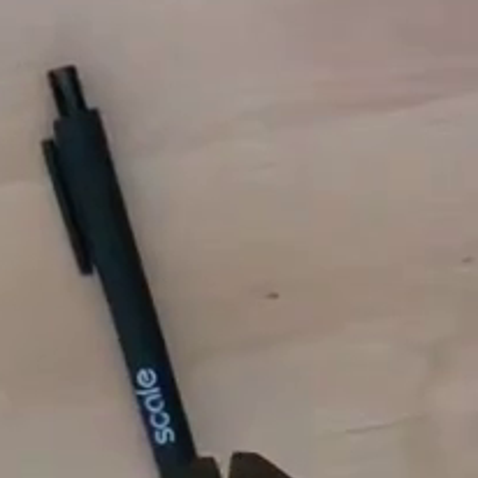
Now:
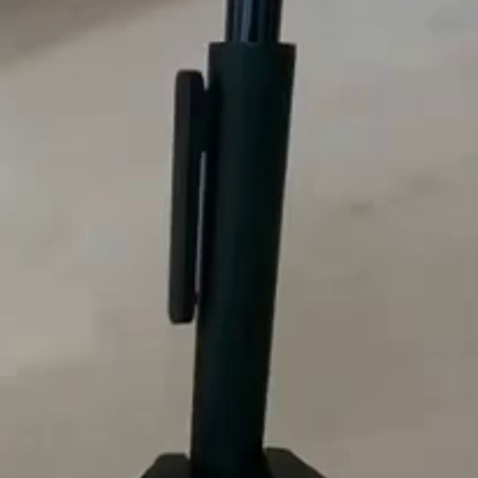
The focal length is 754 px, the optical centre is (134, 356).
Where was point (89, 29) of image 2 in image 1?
out of view
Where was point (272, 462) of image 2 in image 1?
on the gripper
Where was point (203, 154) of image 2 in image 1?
moved
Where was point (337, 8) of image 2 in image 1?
out of view
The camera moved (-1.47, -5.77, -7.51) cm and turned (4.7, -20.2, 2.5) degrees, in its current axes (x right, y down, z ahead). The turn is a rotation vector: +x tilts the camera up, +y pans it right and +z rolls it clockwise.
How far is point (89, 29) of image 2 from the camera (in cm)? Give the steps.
Same point in image 1: out of view, so can't triangulate
Depth ≈ 22.9 cm
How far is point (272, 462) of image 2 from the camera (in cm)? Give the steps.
Same point in image 1: it moves with the camera, so can't triangulate
Depth ≈ 9.7 cm
